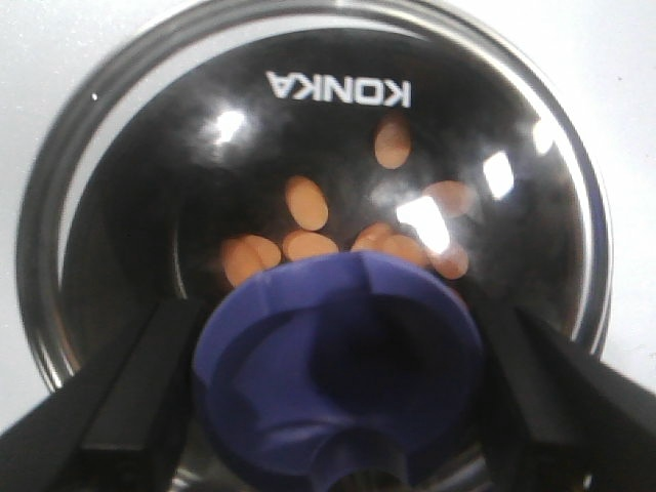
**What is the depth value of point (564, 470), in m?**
0.073 m

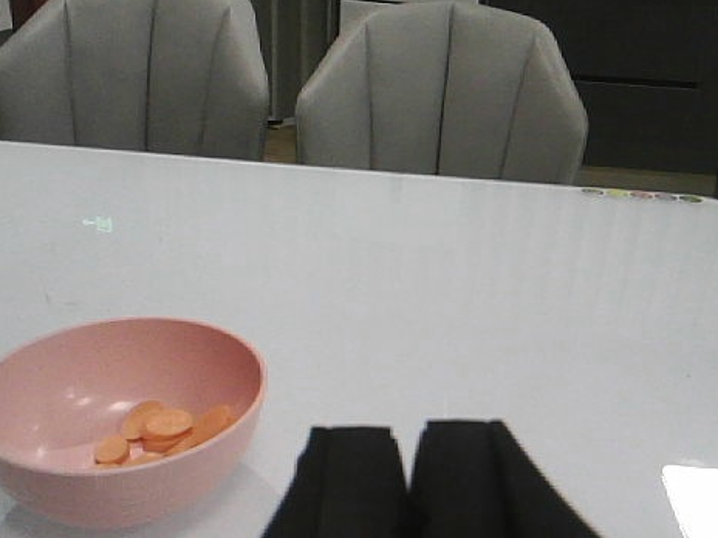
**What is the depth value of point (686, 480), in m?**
0.406 m

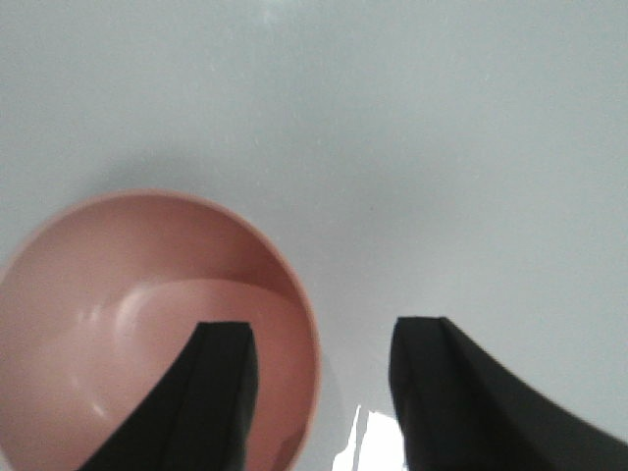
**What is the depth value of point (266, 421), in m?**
0.213 m

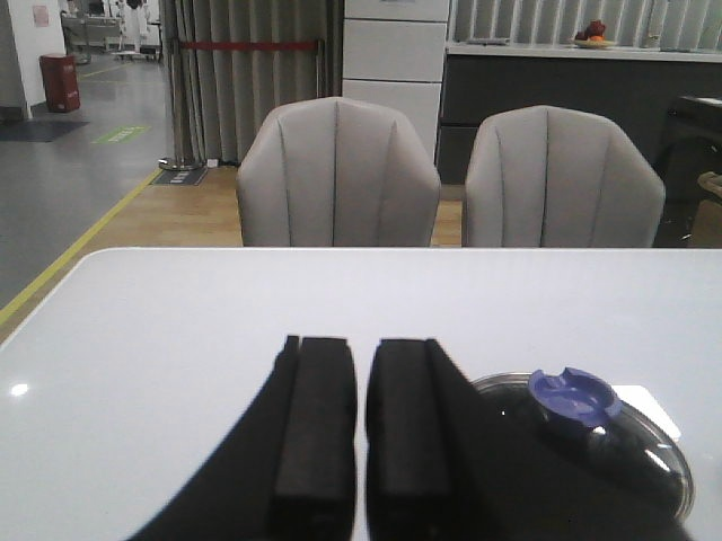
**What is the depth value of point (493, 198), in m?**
1.313 m

